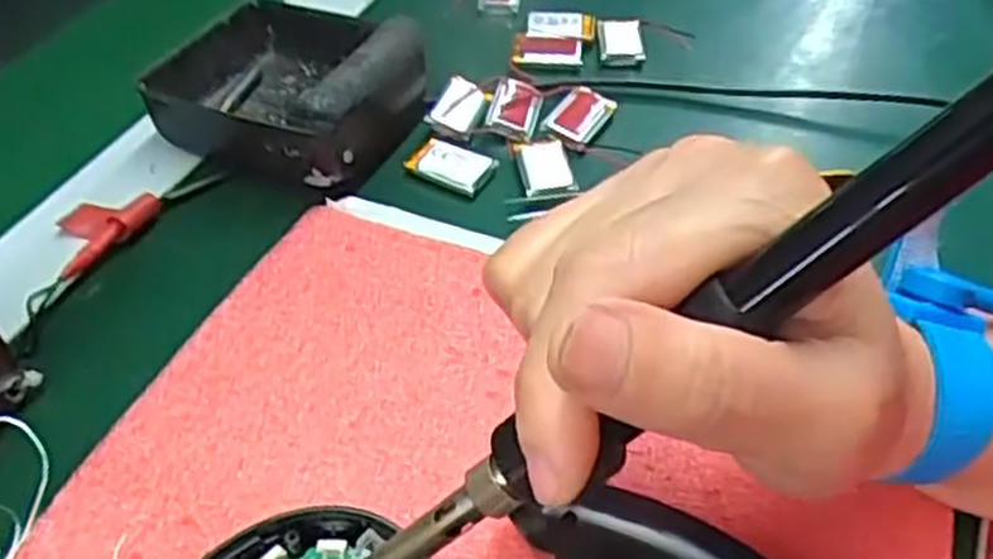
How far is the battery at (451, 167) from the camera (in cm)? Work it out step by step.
Endpoints: (412, 154), (487, 181)
Real size ≈ 3.1 cm
Apparent size = sqrt((487 - 412)^2 + (181 - 154)^2) = 80 px
Focal length ≈ 930 px
Depth = focal length * real size / apparent size = 930 * 3.1 / 80 = 36.0 cm
